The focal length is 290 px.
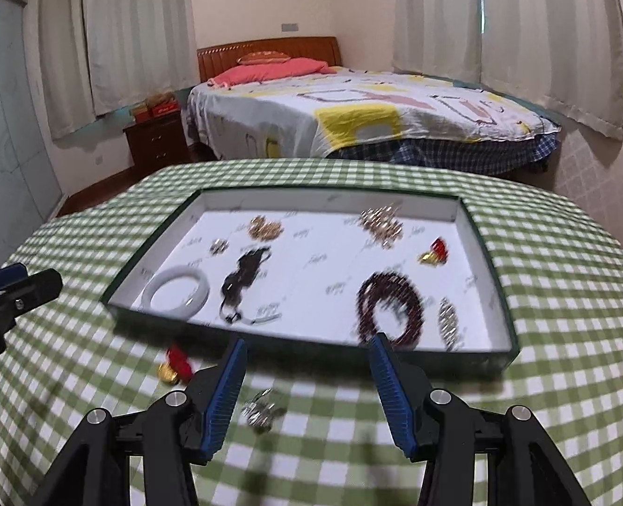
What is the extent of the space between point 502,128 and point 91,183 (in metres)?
2.947

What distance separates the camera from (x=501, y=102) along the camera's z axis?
107.9 centimetres

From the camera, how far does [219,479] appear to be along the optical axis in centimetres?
12.5

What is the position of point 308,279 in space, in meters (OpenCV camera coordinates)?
(-0.003, 0.024, 0.258)

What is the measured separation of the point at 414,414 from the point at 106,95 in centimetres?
260.2

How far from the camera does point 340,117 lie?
56.2cm

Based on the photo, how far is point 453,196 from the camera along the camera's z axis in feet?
0.999

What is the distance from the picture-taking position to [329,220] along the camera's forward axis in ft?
1.095

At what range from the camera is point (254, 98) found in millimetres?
810

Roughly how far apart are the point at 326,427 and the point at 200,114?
2051 mm

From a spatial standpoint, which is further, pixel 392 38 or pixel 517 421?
pixel 392 38

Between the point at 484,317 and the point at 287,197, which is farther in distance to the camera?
the point at 287,197

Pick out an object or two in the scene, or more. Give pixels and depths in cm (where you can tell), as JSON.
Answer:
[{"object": "white bangle", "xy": [155, 291]}, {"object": "red-and-gold charm", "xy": [433, 252], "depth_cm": 26.9}, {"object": "dark green tray", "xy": [468, 250], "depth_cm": 26.4}, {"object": "green checked tablecloth", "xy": [561, 331]}, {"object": "dark red bead bracelet", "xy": [362, 304]}]

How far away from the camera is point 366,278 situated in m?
0.254

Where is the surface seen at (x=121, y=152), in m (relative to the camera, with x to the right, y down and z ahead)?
(-1.665, -0.916, 2.021)

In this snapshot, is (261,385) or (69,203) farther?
(69,203)

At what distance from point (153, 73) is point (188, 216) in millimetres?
2283

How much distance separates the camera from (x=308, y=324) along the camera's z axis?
0.719 feet
